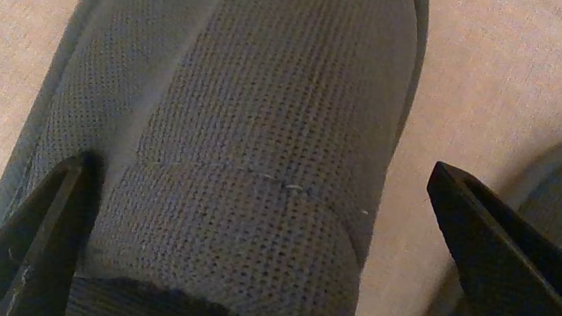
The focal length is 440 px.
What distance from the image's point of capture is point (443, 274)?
0.562 feet

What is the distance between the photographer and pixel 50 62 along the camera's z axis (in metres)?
0.108

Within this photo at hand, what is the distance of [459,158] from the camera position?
0.186 metres

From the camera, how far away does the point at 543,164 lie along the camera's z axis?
0.635 ft
